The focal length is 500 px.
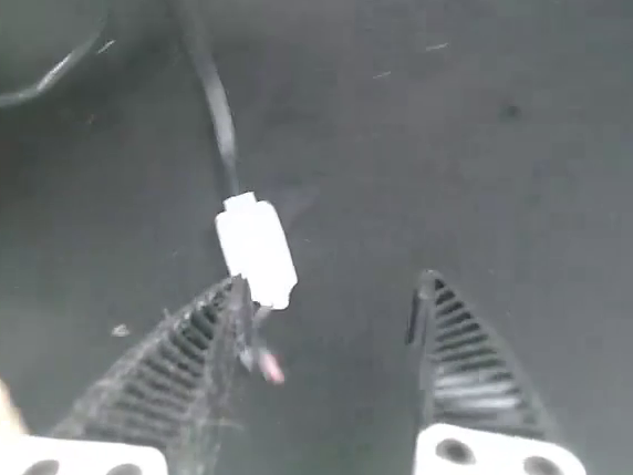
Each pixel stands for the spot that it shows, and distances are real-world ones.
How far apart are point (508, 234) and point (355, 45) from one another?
166 mm

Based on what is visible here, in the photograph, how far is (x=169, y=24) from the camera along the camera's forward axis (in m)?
0.247

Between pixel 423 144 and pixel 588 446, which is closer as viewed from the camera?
pixel 423 144

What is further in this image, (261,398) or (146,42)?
(261,398)

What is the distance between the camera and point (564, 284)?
1.240 feet

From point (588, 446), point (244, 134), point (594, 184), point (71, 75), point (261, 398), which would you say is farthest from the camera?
point (588, 446)

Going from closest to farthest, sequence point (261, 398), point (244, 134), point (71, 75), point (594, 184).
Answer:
point (71, 75), point (244, 134), point (261, 398), point (594, 184)

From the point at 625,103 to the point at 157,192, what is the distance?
1.078ft

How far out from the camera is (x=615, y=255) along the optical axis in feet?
1.281

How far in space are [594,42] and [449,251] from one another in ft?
0.566

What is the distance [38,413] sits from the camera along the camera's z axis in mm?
261

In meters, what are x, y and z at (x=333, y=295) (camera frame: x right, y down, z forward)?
(0.011, 0.035, 0.311)

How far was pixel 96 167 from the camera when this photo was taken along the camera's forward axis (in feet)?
0.814

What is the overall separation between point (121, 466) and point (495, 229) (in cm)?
31.2

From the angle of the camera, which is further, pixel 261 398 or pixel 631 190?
pixel 631 190

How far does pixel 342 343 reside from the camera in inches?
12.60

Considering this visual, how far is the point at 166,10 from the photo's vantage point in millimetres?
245

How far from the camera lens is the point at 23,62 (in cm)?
22.8

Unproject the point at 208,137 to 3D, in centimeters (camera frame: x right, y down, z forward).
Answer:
(-5.7, -5.3, 26.4)

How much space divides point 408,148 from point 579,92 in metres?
0.135

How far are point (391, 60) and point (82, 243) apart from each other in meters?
0.198

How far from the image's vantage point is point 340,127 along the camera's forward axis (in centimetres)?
29.0

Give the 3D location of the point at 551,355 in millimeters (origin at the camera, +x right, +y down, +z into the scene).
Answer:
(175, 88, 387)
